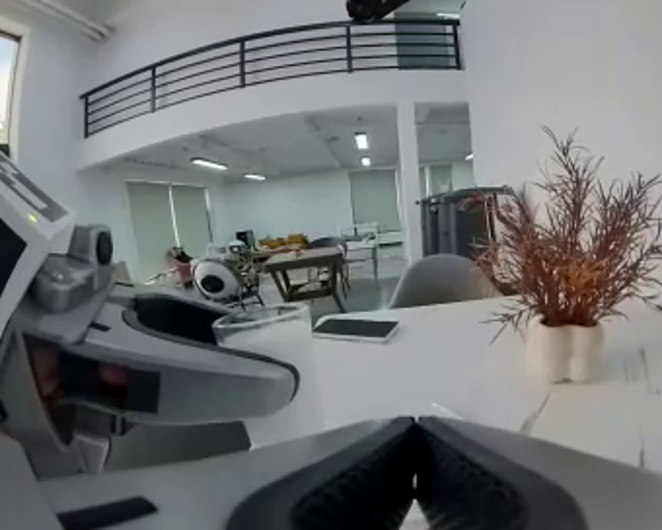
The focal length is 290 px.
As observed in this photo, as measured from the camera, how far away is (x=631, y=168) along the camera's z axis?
0.975 m

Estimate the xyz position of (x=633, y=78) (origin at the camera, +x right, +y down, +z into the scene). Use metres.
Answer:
(1.413, -0.991, 0.835)

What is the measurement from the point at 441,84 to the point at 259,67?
8.061 ft

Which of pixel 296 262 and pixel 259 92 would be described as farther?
pixel 259 92

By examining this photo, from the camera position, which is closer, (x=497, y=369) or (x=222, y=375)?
(x=222, y=375)

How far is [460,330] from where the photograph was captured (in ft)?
1.573

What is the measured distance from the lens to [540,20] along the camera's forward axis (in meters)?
1.495

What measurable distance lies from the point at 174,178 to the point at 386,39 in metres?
5.201

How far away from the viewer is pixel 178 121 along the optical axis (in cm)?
398.5

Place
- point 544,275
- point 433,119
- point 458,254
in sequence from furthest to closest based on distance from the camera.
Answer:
point 433,119, point 458,254, point 544,275

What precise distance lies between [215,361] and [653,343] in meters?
0.561

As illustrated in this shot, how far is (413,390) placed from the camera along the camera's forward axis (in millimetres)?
346

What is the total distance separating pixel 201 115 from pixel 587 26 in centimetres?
435.7

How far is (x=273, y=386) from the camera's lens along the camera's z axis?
0.132m

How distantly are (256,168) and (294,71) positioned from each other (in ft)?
10.592

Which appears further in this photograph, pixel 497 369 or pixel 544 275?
pixel 497 369

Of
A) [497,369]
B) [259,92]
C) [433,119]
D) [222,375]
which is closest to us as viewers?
[222,375]

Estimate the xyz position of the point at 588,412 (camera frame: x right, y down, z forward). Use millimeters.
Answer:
(269, 162, 217)

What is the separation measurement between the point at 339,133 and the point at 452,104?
198.6 centimetres

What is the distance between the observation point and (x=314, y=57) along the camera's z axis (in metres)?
3.660

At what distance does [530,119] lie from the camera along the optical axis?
75.70 inches

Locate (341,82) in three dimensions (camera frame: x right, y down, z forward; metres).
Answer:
(0.041, -2.340, 3.550)

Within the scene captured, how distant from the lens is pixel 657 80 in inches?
27.49
